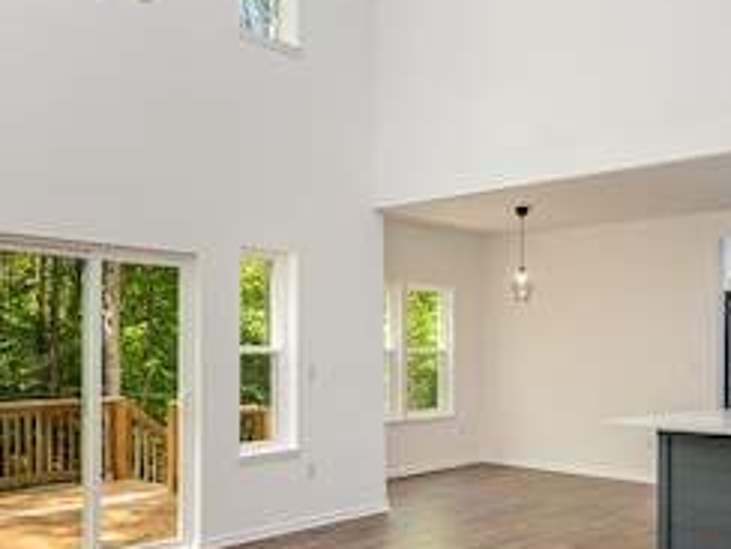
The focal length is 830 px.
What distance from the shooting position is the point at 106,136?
5.00 meters

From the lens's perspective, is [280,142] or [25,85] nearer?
[25,85]

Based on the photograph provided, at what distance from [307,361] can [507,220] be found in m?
3.22

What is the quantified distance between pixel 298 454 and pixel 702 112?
352cm

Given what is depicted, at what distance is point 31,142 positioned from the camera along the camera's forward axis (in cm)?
458

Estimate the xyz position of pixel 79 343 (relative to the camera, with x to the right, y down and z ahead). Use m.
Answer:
(-1.77, 0.42, 4.85)

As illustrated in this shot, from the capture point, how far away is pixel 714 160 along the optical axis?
5778mm

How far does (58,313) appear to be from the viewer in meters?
4.80

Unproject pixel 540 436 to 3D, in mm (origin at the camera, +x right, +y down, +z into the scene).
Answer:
(1901, 1856, 9585)

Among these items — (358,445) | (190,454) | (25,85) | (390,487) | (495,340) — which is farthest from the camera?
(495,340)

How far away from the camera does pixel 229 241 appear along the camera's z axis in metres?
5.77

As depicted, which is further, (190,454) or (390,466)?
(390,466)

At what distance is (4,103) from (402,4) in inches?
147

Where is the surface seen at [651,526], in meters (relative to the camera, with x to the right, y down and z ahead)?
(2.13, 1.94, 6.55)

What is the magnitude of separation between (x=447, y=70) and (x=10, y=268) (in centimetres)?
380

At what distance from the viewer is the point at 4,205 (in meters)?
4.39

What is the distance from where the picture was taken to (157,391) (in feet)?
17.8

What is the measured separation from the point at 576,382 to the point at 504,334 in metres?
1.03

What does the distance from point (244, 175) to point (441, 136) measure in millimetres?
1728

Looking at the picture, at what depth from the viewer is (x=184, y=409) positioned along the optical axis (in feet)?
17.9

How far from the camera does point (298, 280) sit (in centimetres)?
634

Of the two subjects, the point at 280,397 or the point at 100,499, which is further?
the point at 280,397

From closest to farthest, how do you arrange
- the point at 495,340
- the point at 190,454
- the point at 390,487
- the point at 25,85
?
the point at 25,85 → the point at 190,454 → the point at 390,487 → the point at 495,340
